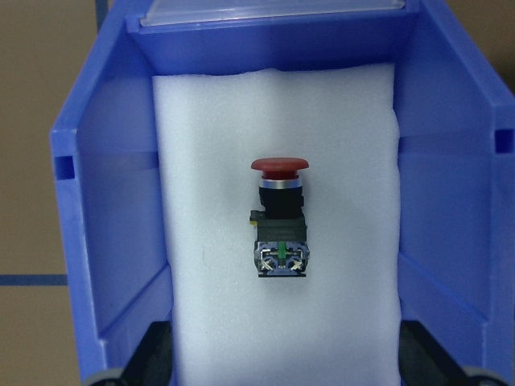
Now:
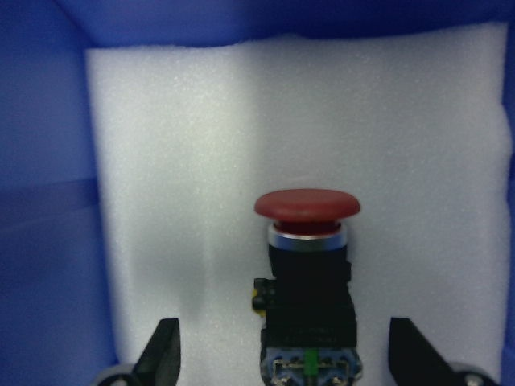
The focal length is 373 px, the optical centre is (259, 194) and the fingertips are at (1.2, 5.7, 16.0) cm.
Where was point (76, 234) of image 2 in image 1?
[148, 182]
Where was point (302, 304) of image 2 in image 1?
[277, 218]
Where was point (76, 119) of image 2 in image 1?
[148, 117]
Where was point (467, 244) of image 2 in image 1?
[375, 190]
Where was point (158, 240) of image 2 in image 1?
[193, 188]
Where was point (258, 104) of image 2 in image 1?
[253, 108]
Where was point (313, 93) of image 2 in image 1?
[285, 102]
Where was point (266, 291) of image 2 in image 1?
[257, 215]
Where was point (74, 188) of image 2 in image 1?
[146, 156]
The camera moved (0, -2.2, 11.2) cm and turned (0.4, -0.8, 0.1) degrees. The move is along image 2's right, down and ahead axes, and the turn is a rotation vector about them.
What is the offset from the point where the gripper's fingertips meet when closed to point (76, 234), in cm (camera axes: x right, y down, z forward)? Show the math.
Match in image 1: (148, 182)
Lens distortion: small
Without the rotation = (148, 182) rotated by (-0.4, 0.8, -0.1) degrees = (154, 185)
Disparity in x = 154 − 76 = 78 px
Pixels from centre = 154 − 259 = -105 px
Depth = (focal length × move right − pixels from centre × move ahead) / disparity = (373 × 0 − (-105) × 11.2) / 78 = (0 − (-1176)) / 78 = 1176 / 78 = 15.1 cm
Right of the camera = (x − centre x) × depth / focal length = (76 − 259) × 15.1 / 373 = -7.4 cm
Down from the camera = (y − centre y) × depth / focal length = (234 − 194) × 15.1 / 373 = 1.6 cm
From the fingertips = (right, down, depth) − fingertips = (-7.4, 1.6, 15.1) − (1.2, 5.7, 16.0) = (-8.6, -4.1, -0.9) cm
Between the fingers? no
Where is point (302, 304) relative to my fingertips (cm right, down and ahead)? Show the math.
Match in image 1: (277, 218)
Lens distortion: small
Without the rotation = (277, 218) rotated by (-0.4, 0.8, -0.1) degrees = (282, 221)
Disparity in y = 221 − 304 = -83 px
Pixels from centre = 221 − 194 = 27 px
Depth = (focal length × move down − pixels from centre × move ahead) / disparity = (373 × (-2.2) − 27 × 11.2) / (-83) = (-820.6 − 302.4) / (-83) = -1123 / (-83) = 13.5 cm
Right of the camera = (x − centre x) × depth / focal length = (302 − 259) × 13.5 / 373 = 1.6 cm
Down from the camera = (y − centre y) × depth / focal length = (304 − 194) × 13.5 / 373 = 4.0 cm
From the fingertips = (right, down, depth) − fingertips = (1.6, 4.0, 13.5) − (1.2, 5.7, 16.0) = (0.4, -1.7, -2.5) cm
Between the fingers? no
